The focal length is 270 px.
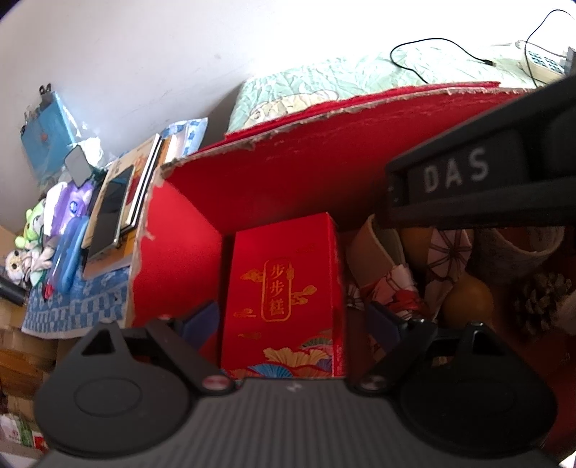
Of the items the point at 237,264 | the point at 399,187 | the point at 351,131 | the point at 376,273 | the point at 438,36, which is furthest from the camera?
the point at 438,36

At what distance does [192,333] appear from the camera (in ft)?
0.328

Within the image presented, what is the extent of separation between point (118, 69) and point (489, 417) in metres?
0.698

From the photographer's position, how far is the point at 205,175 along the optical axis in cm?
16.5

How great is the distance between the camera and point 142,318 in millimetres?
113

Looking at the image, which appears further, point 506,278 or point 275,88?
point 275,88

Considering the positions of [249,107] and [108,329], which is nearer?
[108,329]

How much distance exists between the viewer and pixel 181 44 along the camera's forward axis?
15.51 inches

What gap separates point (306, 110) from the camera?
14.2 centimetres

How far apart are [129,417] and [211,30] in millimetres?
570

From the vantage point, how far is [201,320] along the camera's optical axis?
0.109 metres

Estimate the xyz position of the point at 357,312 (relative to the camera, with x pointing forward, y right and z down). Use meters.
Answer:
(0.199, 0.048, 0.057)

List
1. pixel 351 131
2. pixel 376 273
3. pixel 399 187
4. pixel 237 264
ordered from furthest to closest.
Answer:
pixel 237 264 > pixel 376 273 > pixel 351 131 > pixel 399 187

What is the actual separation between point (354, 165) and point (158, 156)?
39.0cm

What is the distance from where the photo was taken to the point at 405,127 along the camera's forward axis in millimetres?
146

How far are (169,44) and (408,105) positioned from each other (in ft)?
1.694

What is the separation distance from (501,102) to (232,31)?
0.482m

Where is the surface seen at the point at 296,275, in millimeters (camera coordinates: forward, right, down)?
(184, 0, 25)

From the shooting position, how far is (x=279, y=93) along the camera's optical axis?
41.2 centimetres

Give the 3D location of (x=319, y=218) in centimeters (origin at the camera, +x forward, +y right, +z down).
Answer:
(19.7, 1.7, -1.5)

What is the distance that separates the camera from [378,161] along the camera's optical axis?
171 mm

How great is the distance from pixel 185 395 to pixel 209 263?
153mm
